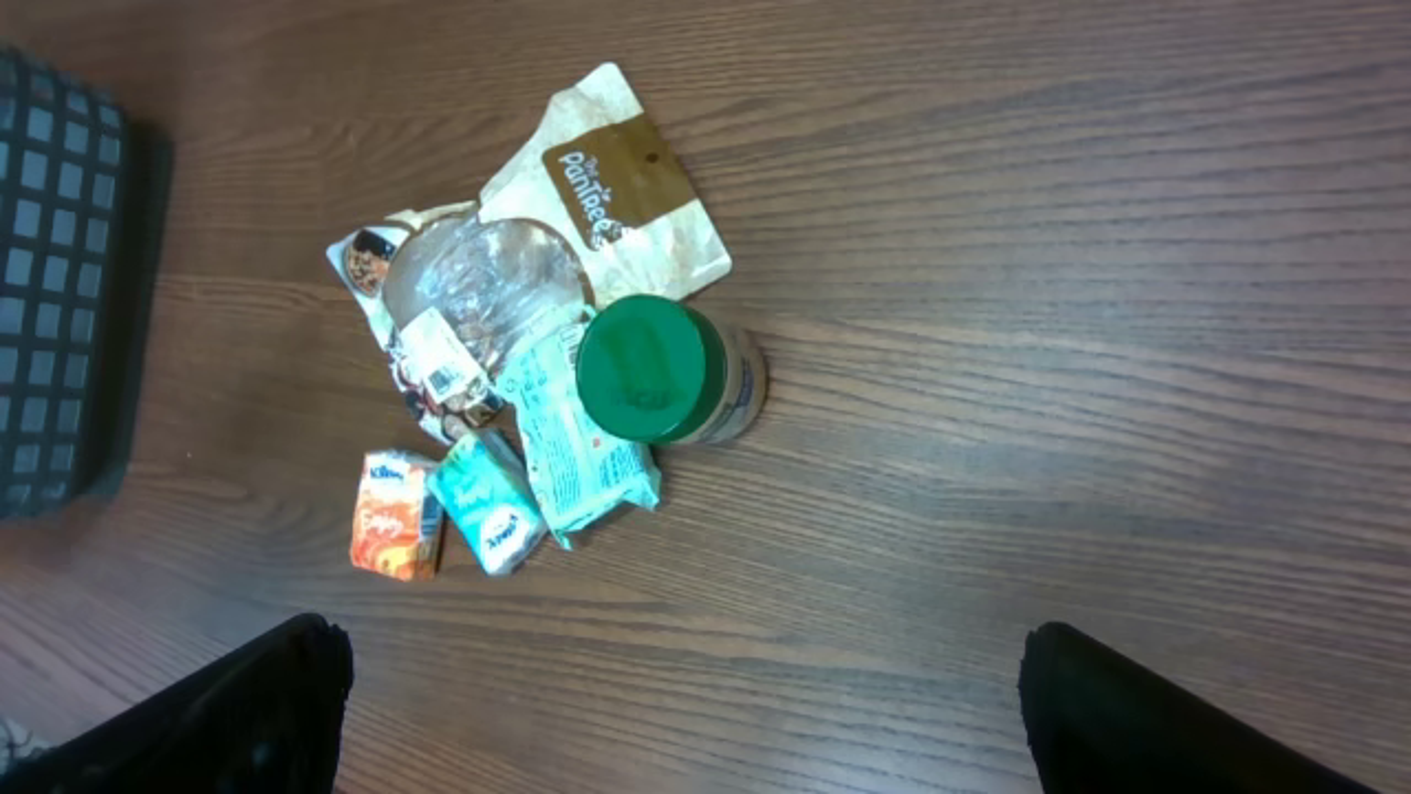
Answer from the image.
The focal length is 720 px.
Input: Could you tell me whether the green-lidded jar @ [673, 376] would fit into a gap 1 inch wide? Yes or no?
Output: No.
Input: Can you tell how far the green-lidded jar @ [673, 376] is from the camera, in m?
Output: Approx. 0.309 metres.
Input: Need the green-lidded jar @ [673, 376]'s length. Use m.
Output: Approx. 0.094 metres.
